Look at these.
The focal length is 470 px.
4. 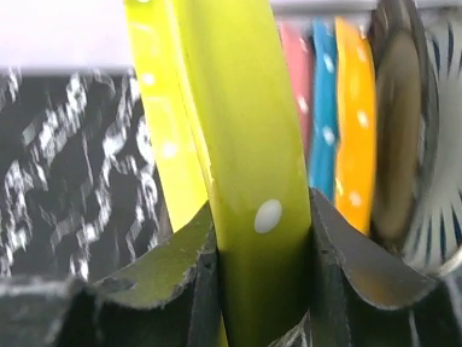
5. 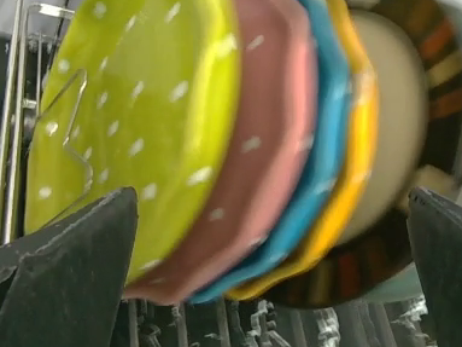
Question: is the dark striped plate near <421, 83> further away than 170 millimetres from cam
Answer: Yes.

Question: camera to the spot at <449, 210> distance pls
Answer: 116 millimetres.

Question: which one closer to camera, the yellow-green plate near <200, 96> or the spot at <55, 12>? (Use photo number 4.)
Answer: The yellow-green plate near <200, 96>.

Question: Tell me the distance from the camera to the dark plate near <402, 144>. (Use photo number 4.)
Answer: 298 millimetres.

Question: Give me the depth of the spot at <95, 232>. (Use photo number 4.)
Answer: 520 millimetres.

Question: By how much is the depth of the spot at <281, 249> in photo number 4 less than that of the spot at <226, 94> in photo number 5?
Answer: 77 millimetres.

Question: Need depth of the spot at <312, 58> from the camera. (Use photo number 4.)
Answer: 312 millimetres.

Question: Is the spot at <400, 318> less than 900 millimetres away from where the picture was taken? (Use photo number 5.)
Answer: Yes.

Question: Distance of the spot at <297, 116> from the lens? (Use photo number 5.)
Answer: 208 millimetres.

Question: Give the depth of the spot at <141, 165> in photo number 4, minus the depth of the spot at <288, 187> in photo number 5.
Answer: 320 millimetres.

